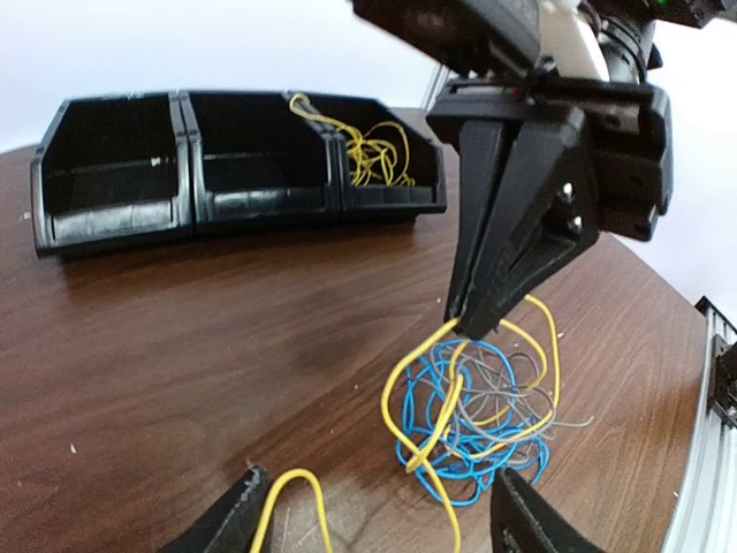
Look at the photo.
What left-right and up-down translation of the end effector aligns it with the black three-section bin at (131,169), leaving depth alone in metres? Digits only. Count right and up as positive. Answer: (-0.259, +0.061)
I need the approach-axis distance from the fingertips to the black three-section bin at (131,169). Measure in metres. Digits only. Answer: 0.288
